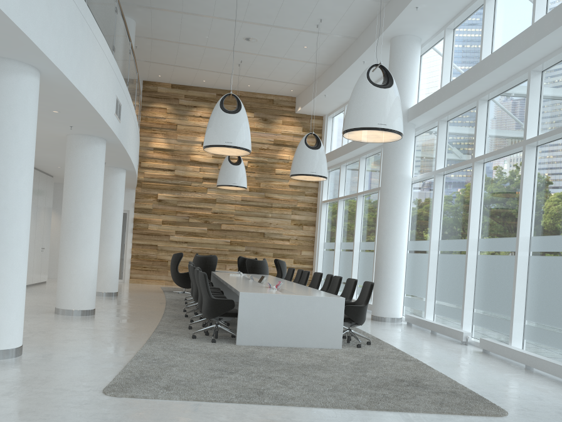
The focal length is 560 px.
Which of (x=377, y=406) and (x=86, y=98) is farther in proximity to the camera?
(x=86, y=98)

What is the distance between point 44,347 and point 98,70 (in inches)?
149

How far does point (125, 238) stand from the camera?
60.5 feet

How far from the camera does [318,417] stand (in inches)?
172

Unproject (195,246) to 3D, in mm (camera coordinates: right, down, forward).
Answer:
(-2877, 1194, 18632)

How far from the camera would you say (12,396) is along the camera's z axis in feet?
14.3

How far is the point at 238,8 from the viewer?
12834 mm

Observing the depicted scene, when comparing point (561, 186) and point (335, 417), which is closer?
point (335, 417)

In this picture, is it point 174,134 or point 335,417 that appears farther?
point 174,134

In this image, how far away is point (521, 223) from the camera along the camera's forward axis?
8150 mm

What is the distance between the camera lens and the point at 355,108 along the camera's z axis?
7.98 metres

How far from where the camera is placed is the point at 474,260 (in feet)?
31.8

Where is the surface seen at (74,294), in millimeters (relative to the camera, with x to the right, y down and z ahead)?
(-3533, 1419, 9399)

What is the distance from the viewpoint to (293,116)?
765 inches

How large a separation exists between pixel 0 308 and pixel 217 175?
1340 cm

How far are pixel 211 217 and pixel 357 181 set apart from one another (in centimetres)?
536

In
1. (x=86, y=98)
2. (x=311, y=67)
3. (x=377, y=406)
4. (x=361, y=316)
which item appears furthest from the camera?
(x=311, y=67)

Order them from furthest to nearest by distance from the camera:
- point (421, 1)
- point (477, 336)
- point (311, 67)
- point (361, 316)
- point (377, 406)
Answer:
1. point (311, 67)
2. point (421, 1)
3. point (477, 336)
4. point (361, 316)
5. point (377, 406)

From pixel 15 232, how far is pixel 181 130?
13.3m

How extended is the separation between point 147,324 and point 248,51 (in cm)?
900

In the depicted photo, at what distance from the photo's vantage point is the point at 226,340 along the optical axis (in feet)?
25.5

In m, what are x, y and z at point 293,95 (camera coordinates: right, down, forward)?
(0.41, -3.90, 19.25)

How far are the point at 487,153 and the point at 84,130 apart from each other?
21.9 ft
